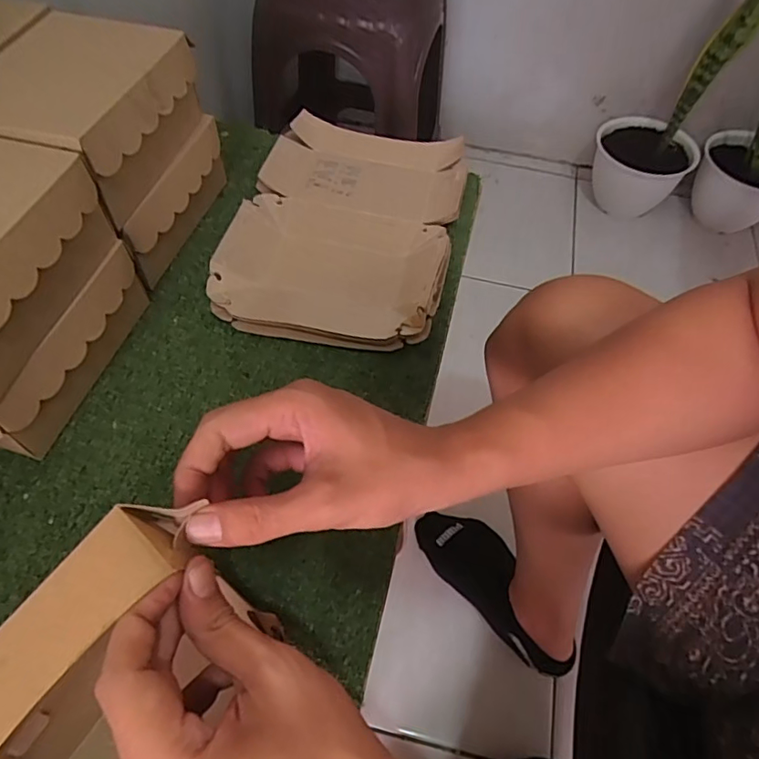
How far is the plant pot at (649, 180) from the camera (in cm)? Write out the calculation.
Opposite edges: (592, 163), (698, 163)
Real size ≈ 23.5 cm
Size in the image = 698 − 592 = 106 px
Focal length ≈ 540 px
Depth = focal length × real size ÷ size in the image = 540 × 23.5 ÷ 106 = 119.7 cm
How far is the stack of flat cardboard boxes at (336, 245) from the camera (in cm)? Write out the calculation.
Opposite edges: (213, 252), (442, 294)
Real size ≈ 23.5 cm
Size in the image = √((442 − 213)² + (294 − 252)²) = 233 px
Depth = focal length × real size ÷ size in the image = 540 × 23.5 ÷ 233 = 54.5 cm
